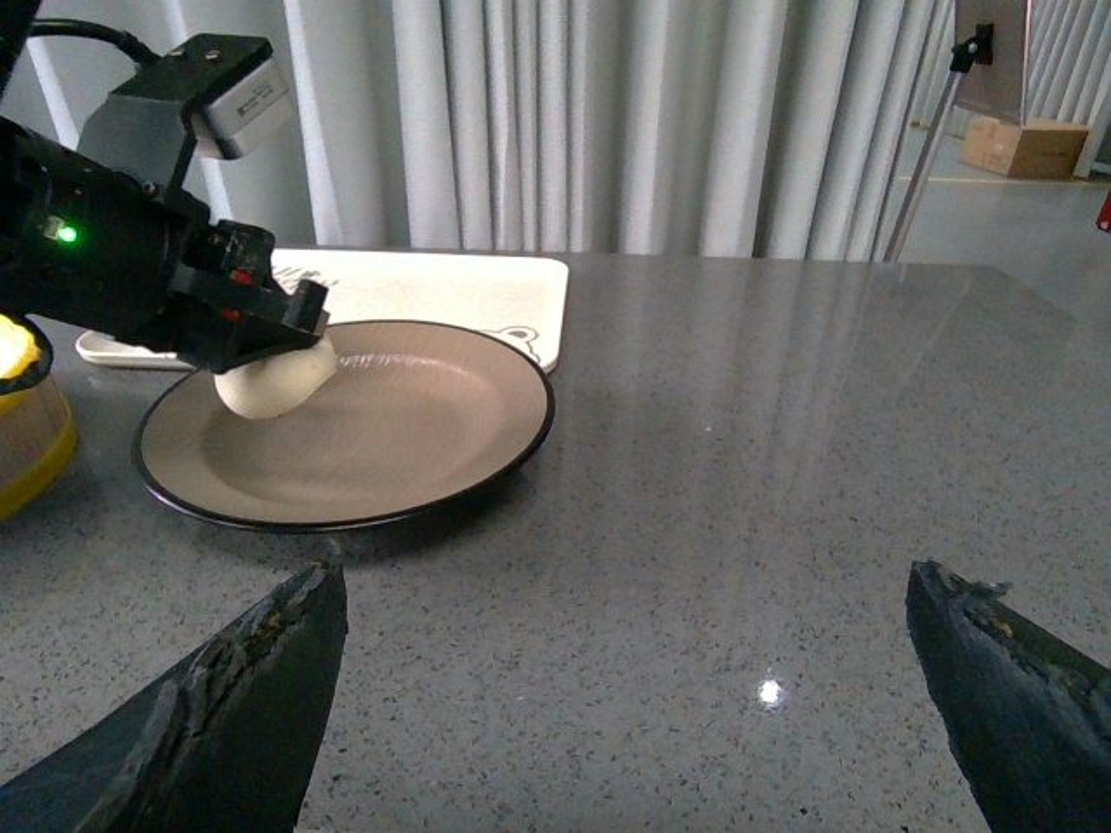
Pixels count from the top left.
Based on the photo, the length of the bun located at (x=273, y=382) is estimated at 5.9 cm.
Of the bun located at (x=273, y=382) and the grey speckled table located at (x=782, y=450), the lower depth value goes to the bun.
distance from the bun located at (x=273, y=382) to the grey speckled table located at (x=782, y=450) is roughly 30.6 cm
